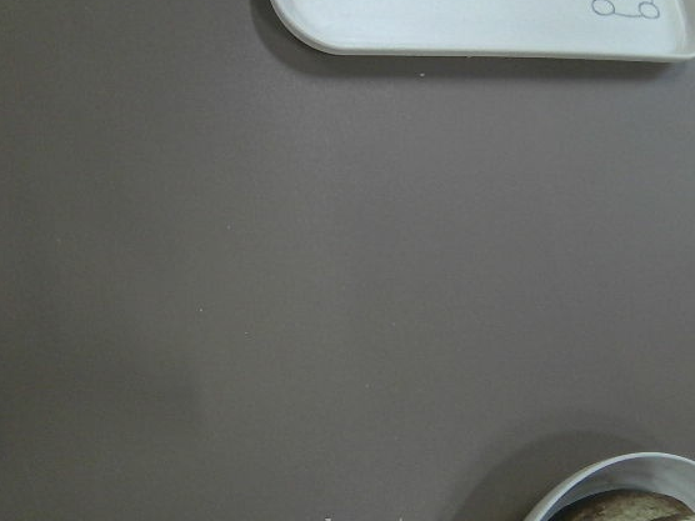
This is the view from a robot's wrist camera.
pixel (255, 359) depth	25.6 cm
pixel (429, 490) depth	27.3 cm
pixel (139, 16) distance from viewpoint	26.7 cm
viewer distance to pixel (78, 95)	25.0 cm
